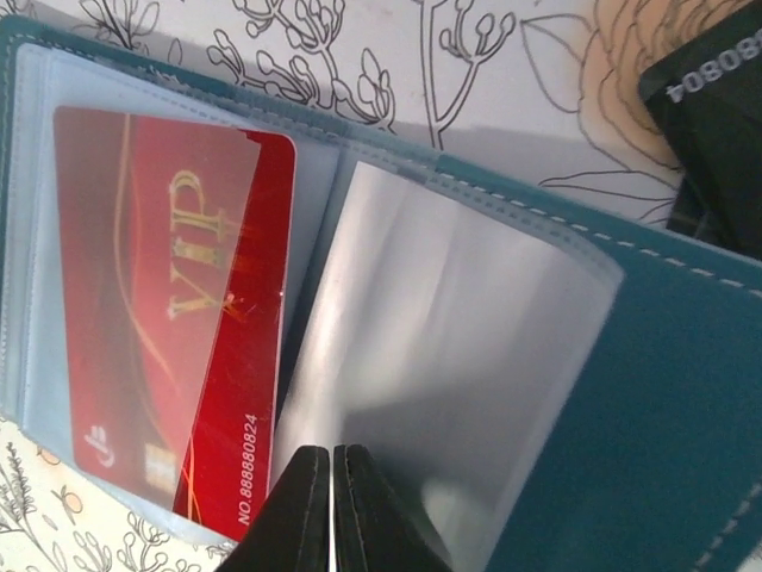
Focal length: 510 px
Along the approach direction, how far is the red VIP credit card located at 173,187 past the fingertips? Approx. 1.7 cm.
Report the depth value at the black card located at 737,89. Around 6.9 cm.
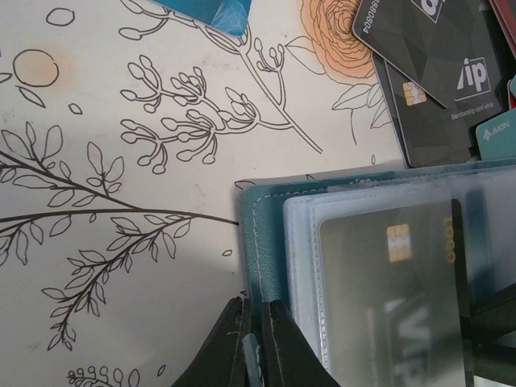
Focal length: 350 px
Along the approach direction, how far is the black VIP card located at 393,249 past the fingertips? Approx. 1.9 cm.
Report the depth value at the teal card located at 509,139. Around 15.0 cm.
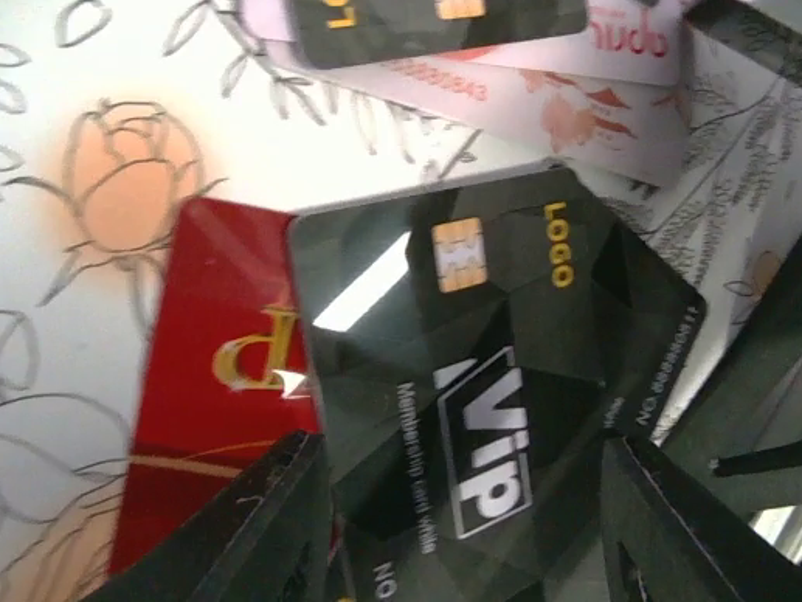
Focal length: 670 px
Along the approach direction, how far is the black VIP card located at 500,318 past the fingertips? Approx. 2.5 cm.
Report the depth value at the red card located at 227,399. Around 9.2 cm.
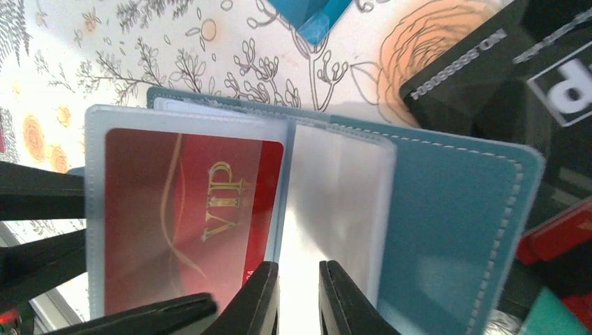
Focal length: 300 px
Along the approach direction, how far is the red VIP card located at 192,183 past the fingertips? Approx. 1.5 cm.
Report the depth value at the black VIP card located at 502,90. Around 8.0 cm.
